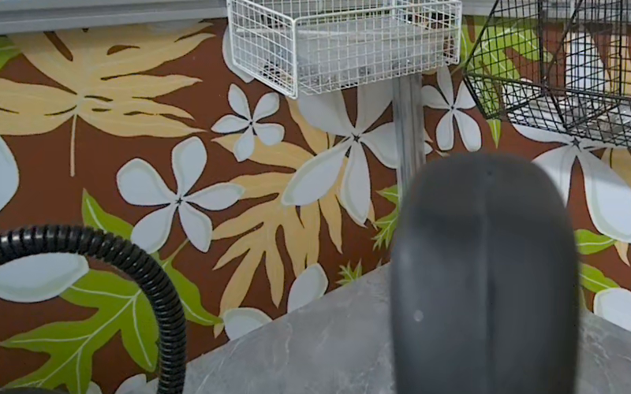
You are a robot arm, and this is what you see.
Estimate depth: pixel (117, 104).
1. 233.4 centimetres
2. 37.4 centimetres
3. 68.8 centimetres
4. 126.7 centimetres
3.

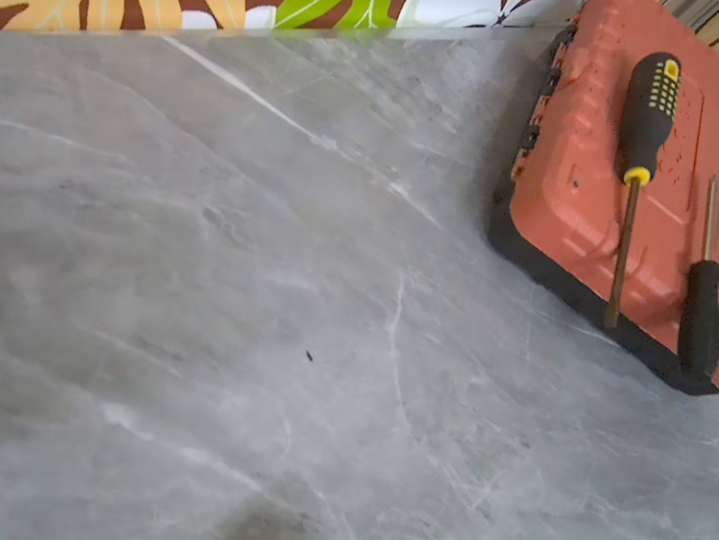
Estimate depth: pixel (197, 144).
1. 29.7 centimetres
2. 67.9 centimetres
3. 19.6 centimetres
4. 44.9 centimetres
1.

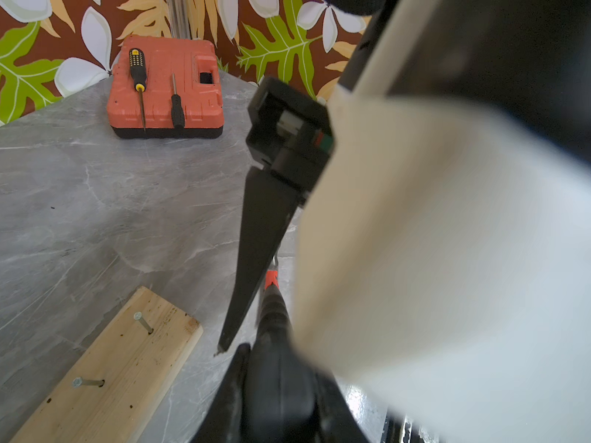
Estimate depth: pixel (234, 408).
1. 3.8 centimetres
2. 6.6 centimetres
2.

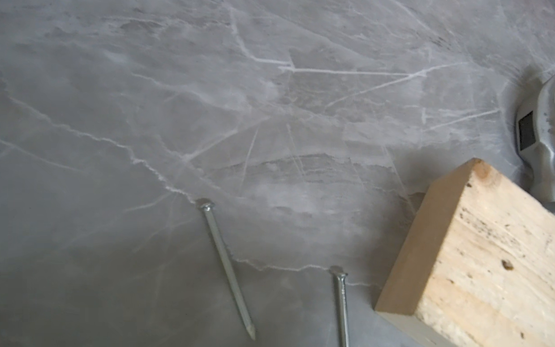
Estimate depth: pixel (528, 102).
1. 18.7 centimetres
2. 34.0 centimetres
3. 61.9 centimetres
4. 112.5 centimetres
1.

